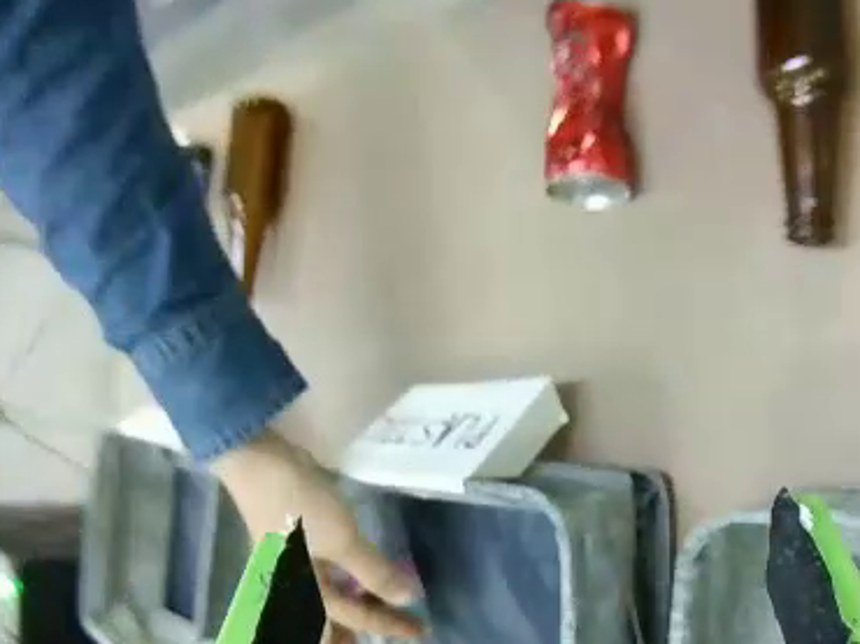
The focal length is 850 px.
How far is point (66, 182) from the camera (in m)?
0.411
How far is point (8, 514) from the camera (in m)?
1.837
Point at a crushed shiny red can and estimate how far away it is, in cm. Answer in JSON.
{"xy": [591, 161], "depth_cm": 48.3}
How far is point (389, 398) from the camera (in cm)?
64.1
